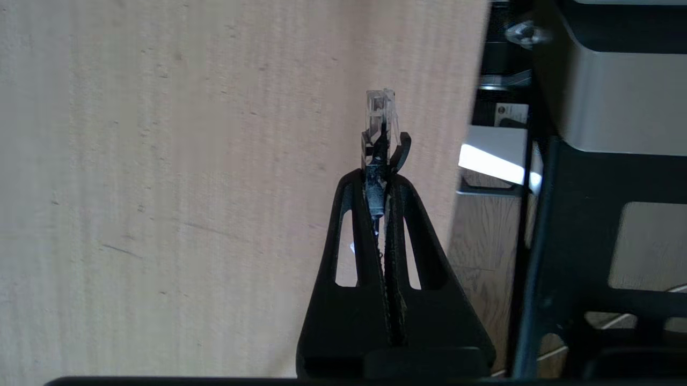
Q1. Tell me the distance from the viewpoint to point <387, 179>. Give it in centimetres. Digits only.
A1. 11.4

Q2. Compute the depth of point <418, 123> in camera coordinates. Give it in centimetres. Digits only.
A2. 16.4

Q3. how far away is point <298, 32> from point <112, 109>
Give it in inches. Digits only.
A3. 4.2

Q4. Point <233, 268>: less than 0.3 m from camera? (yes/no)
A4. Yes.

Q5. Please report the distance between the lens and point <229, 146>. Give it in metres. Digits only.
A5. 0.180

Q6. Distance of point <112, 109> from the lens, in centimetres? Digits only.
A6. 18.2

